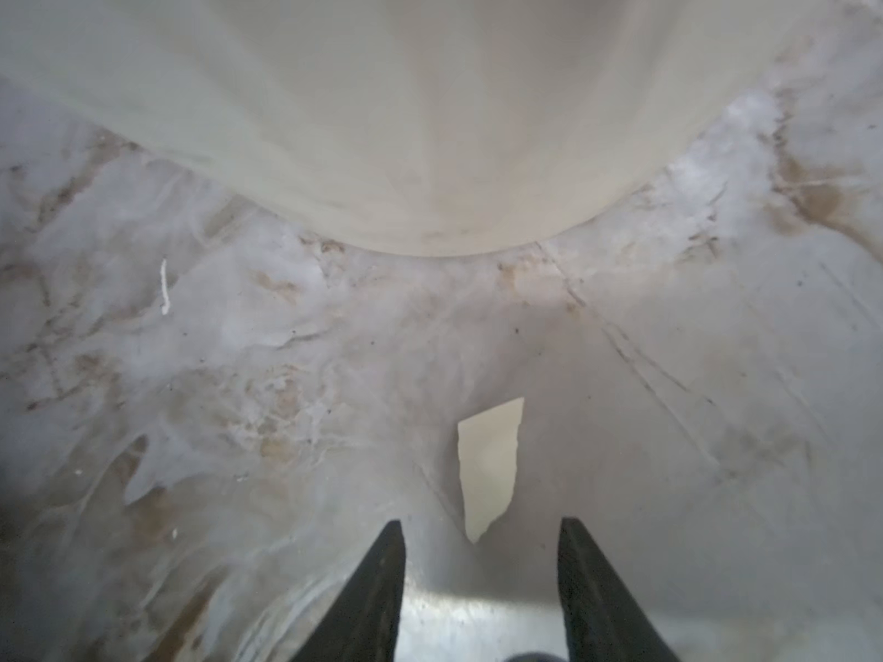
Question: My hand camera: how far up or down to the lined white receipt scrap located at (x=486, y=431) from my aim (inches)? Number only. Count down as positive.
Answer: -0.4

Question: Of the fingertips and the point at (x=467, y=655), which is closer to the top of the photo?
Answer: the fingertips

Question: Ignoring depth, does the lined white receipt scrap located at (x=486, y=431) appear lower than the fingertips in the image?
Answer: no

